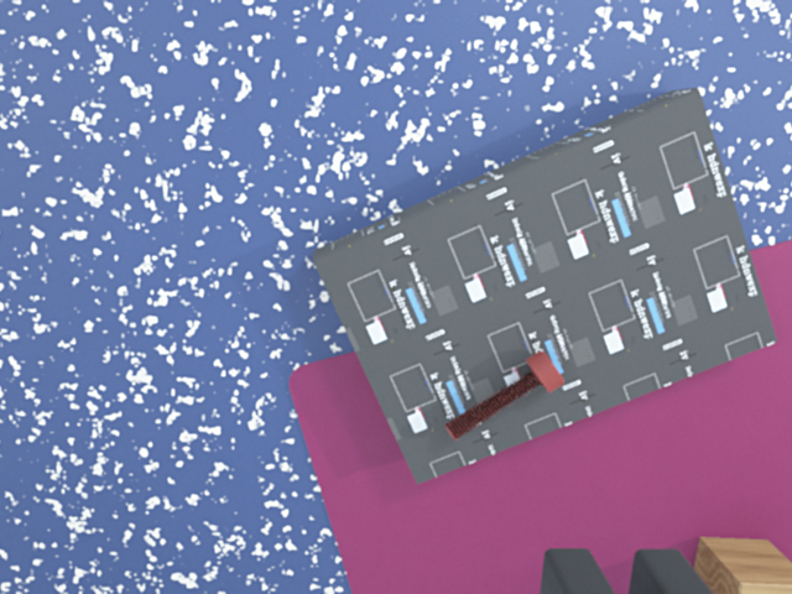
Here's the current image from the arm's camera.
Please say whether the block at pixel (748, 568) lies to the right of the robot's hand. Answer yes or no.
yes

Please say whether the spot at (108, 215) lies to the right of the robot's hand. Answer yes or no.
no

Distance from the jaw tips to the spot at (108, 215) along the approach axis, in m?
0.248 m

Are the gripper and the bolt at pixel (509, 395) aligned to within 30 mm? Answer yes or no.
no

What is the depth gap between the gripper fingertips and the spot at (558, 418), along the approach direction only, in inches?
8.4 in

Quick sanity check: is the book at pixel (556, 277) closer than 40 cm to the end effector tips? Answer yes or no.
yes

